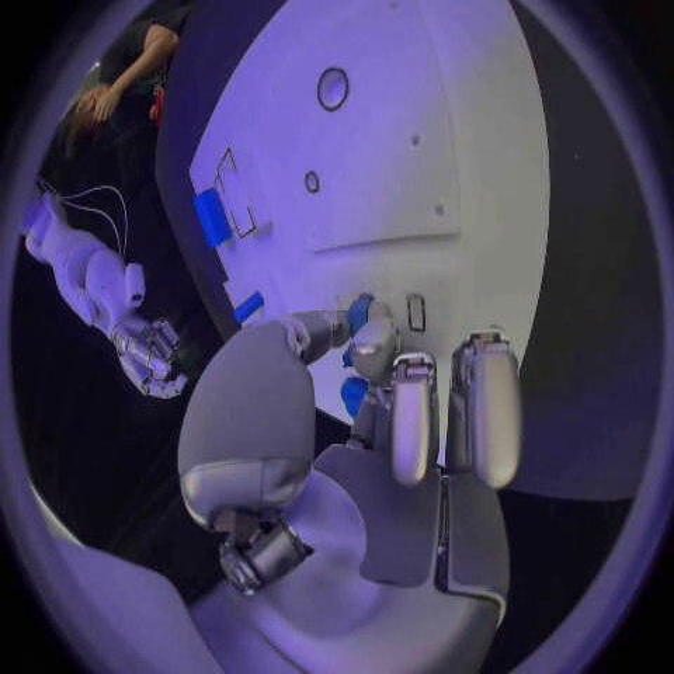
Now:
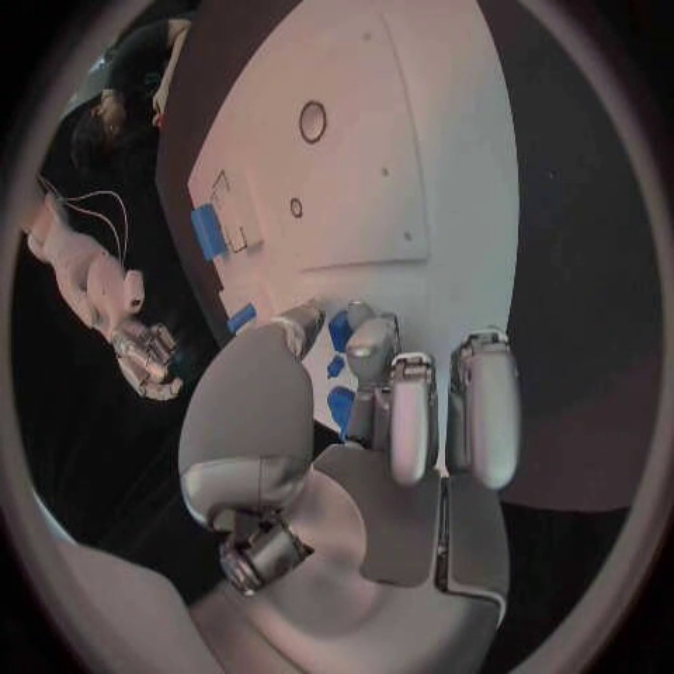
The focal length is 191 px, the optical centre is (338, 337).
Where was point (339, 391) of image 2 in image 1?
[353, 381]
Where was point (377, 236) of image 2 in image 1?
[404, 210]
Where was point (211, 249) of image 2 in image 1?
[214, 236]
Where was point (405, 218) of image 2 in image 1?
[436, 191]
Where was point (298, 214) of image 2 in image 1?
[314, 189]
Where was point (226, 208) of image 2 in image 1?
[232, 190]
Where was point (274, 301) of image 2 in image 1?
[284, 287]
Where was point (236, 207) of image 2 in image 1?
[244, 186]
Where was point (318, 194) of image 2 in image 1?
[337, 166]
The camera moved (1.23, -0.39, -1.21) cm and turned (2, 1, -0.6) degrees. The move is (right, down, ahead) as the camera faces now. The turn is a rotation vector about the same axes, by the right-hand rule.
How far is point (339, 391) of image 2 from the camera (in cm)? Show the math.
In image 1: (353, 381)
Lens distortion: too large to triangulate
Depth by eye ~ 22.6 cm
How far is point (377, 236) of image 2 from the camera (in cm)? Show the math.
In image 1: (404, 210)
Lens distortion: too large to triangulate
Depth by eye ~ 10.7 cm
